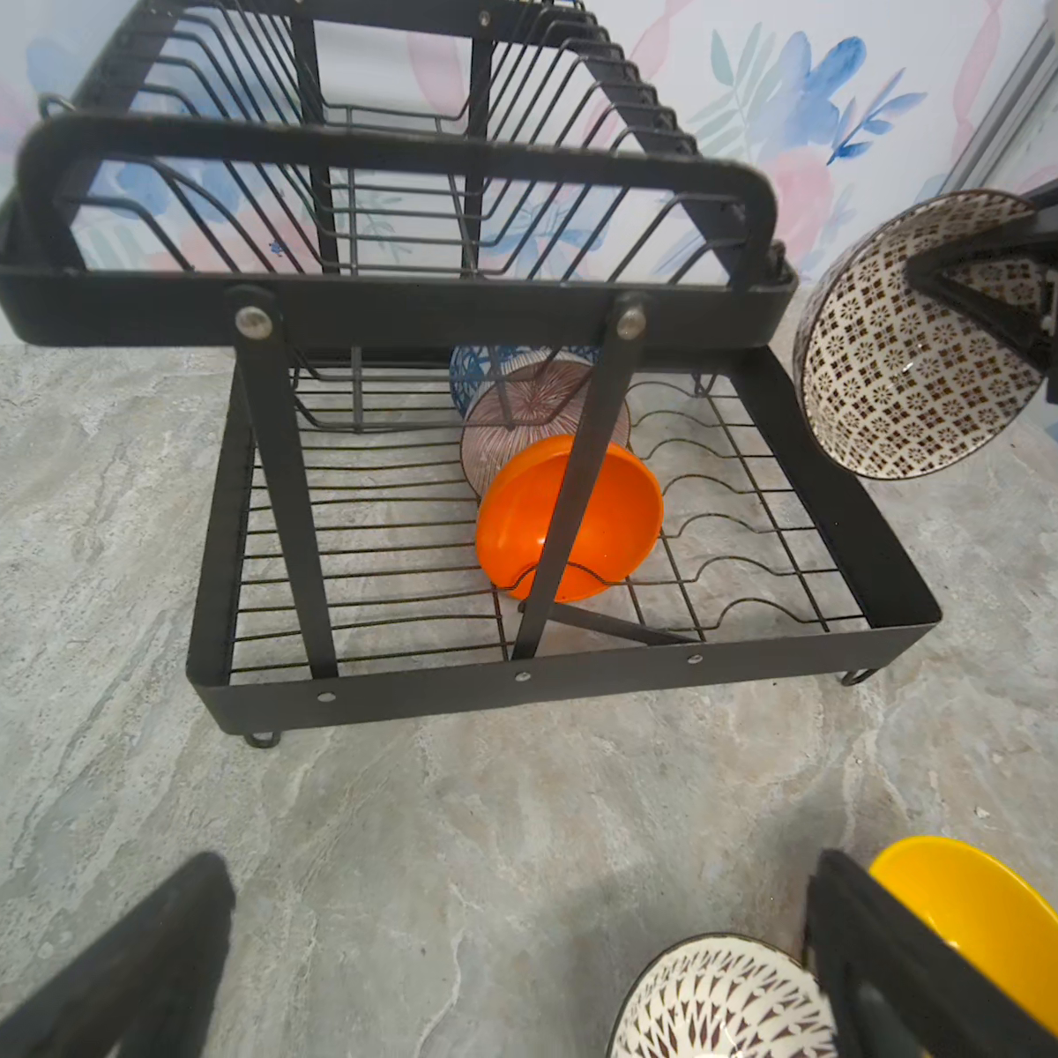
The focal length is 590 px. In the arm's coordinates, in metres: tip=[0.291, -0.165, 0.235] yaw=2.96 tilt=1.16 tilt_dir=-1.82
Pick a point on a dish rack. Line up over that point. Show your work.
Dish rack: at (324, 641)
Spot straight below the gripper: (444, 1006)
Offset right in the picture: about -0.063 m
Offset up in the picture: about 0.112 m
Picture right, in the arm's axes = (cos(yaw), sin(yaw)) = (cos(2.96), sin(2.96)) = (-0.984, 0.181)
Picture up, in the arm's axes = (-sin(yaw), cos(yaw)) = (-0.181, -0.984)
Move = offset right * picture right + offset up * picture up = -0.063 * (-0.984, 0.181) + 0.112 * (-0.181, -0.984) = (0.042, -0.122) m
New position = tip + move = (0.291, -0.165) + (0.042, -0.122) = (0.333, -0.287) m
Distance to move = sqrt(0.042^2 + (-0.122)^2) = 0.129 m
Lined up already (within 0.02 m)? 0.129 >= 0.02, so no
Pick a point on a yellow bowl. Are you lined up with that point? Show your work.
Yellow bowl: at (965, 894)
Spot straight below the gripper: (444, 1006)
Offset right in the picture: about 0.248 m
Offset up in the picture: about 0.036 m
Picture right, in the arm's axes = (cos(yaw), sin(yaw)) = (cos(2.96), sin(2.96)) = (-0.984, 0.181)
Picture up, in the arm's axes = (-sin(yaw), cos(yaw)) = (-0.181, -0.984)
Move = offset right * picture right + offset up * picture up = 0.248 * (-0.984, 0.181) + 0.036 * (-0.181, -0.984) = (-0.251, 0.009) m
New position = tip + move = (0.291, -0.165) + (-0.251, 0.009) = (0.040, -0.156) m
Distance to move = sqrt((-0.251)^2 + 0.009^2) = 0.251 m
Lined up (within 0.02 m)? 0.251 >= 0.02, so no
